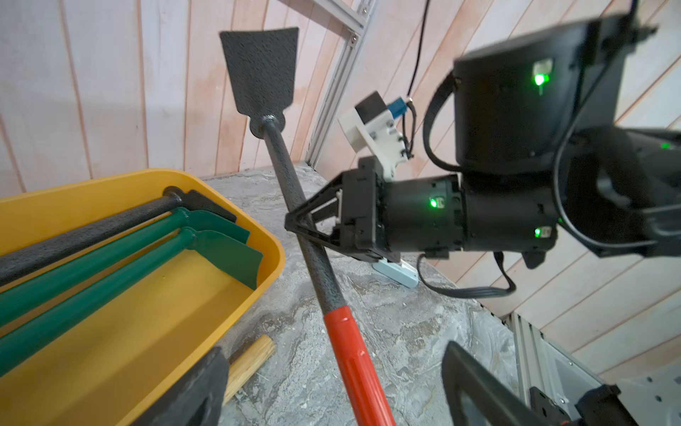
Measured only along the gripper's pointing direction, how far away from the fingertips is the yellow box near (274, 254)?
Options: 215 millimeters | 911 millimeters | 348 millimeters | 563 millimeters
215 millimeters
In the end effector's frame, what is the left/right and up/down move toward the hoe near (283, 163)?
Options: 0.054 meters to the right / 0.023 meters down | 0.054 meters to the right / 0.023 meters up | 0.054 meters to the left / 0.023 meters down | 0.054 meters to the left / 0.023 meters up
0.054 meters to the left / 0.023 meters up
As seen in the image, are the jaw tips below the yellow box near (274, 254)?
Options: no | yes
yes
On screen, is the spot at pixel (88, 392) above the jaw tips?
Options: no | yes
no
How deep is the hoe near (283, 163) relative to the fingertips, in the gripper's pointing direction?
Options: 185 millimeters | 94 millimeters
185 millimeters
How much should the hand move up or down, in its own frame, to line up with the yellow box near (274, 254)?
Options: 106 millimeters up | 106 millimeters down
106 millimeters down
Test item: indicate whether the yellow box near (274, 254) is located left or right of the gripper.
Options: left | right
left
